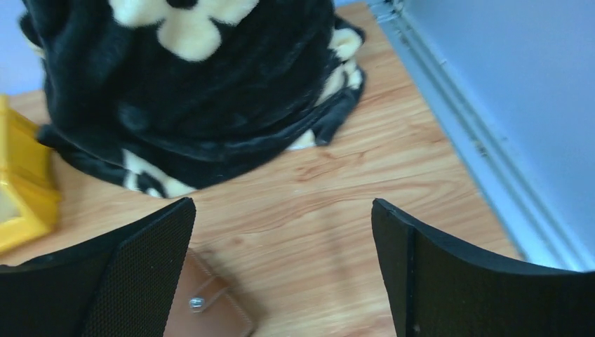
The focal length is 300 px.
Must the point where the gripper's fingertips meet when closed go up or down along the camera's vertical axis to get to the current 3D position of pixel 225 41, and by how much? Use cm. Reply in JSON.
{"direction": "up", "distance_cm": 12.3}

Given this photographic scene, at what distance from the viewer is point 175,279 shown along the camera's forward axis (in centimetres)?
12.5

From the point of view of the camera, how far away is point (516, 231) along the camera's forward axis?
0.307 meters

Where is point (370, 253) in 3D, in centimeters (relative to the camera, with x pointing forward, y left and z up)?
(30.2, -7.6, -8.7)

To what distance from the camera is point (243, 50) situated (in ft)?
0.861

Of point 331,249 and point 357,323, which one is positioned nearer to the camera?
point 357,323

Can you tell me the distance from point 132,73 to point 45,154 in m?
0.240

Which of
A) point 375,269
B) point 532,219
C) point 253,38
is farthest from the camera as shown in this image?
point 532,219

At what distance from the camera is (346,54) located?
1.171 ft

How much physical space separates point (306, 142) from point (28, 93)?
467mm

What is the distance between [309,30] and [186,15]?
0.393ft

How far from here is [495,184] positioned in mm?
339

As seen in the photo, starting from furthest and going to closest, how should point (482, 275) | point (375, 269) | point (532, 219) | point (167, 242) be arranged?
point (532, 219)
point (375, 269)
point (167, 242)
point (482, 275)

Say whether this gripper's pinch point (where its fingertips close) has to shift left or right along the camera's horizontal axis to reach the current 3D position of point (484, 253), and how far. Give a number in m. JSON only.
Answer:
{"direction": "right", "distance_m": 0.058}

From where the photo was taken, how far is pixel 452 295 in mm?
74

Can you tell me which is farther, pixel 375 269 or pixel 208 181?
pixel 208 181

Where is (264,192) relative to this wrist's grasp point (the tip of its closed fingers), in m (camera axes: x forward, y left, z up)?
(0.197, 0.028, -0.009)

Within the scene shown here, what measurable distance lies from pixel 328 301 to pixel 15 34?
1.777 ft

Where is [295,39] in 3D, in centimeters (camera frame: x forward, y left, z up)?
(28.7, 0.0, 12.1)

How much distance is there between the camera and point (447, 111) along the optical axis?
39.3 centimetres

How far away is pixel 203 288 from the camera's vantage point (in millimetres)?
277

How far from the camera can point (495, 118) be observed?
39.0cm

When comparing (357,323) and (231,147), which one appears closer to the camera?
(357,323)

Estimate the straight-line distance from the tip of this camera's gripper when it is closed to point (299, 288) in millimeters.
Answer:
174

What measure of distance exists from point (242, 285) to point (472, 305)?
0.266m

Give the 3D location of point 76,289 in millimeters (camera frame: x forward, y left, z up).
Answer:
(69, 50, -28)

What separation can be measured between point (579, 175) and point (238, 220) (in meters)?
0.355
